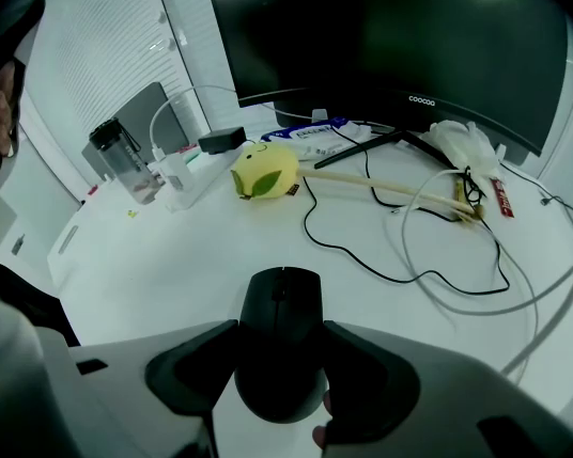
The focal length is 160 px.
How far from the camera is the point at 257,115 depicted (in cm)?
41.4

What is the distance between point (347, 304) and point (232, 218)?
17.9 centimetres

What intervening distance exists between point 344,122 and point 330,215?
0.801ft

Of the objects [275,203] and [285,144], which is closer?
[275,203]

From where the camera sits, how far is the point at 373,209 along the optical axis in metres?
0.190

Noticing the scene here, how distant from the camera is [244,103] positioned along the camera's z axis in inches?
9.95

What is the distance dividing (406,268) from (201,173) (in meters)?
0.339

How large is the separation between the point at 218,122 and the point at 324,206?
459 mm

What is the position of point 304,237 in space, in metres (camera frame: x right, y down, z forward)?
(0.020, 0.009, 0.180)

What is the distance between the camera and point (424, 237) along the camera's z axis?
0.154 metres

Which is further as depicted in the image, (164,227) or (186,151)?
(186,151)

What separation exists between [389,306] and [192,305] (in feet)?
0.630

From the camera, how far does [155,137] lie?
43.6cm

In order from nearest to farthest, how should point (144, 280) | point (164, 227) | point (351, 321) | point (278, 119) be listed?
1. point (351, 321)
2. point (144, 280)
3. point (164, 227)
4. point (278, 119)

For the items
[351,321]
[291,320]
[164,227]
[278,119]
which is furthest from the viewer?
[278,119]

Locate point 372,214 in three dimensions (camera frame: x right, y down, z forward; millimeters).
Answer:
(106, -20, 187)

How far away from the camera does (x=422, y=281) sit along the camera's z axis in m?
0.125

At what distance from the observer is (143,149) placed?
478mm

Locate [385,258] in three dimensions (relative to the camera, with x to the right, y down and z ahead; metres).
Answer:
(0.100, 0.029, 0.147)

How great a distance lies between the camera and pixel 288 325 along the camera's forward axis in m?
0.093

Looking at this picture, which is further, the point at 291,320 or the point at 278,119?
the point at 278,119

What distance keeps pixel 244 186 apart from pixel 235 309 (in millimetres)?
142

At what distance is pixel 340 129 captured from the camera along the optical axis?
0.968 feet
